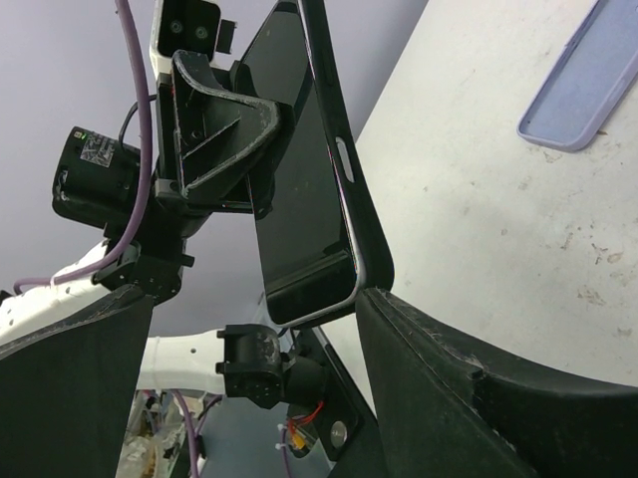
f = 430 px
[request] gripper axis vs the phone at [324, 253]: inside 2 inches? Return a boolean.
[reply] True
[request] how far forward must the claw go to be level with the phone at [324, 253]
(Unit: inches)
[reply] 0.9
